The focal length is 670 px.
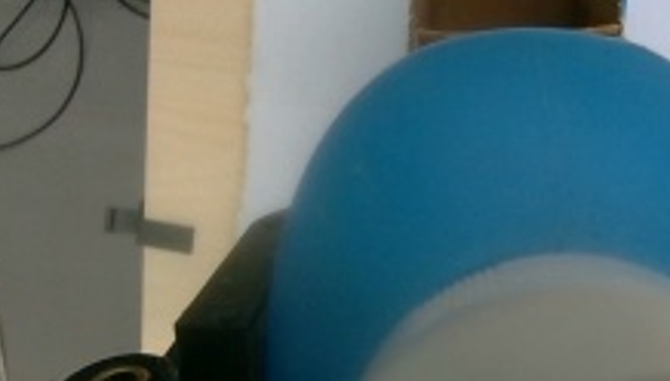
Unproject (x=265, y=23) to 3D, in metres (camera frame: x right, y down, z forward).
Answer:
(-0.049, -0.124, 0.514)

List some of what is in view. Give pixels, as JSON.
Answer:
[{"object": "bottle", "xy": [539, 192]}]

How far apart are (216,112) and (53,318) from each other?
1.020 meters

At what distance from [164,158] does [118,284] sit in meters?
0.881

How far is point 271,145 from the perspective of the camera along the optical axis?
52.2 centimetres

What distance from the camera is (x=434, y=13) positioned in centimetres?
45.0

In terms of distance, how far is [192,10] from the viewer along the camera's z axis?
1.772 feet

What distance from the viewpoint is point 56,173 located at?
1374mm

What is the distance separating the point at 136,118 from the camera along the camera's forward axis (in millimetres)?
1335

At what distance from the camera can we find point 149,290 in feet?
1.877

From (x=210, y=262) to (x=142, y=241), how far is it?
5.9 centimetres

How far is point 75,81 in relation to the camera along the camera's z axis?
53.18 inches

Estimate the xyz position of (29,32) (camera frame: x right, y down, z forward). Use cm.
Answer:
(-56.6, -29.6, 135.9)

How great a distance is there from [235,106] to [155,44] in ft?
0.262

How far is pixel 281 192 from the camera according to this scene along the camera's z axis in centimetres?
52.4
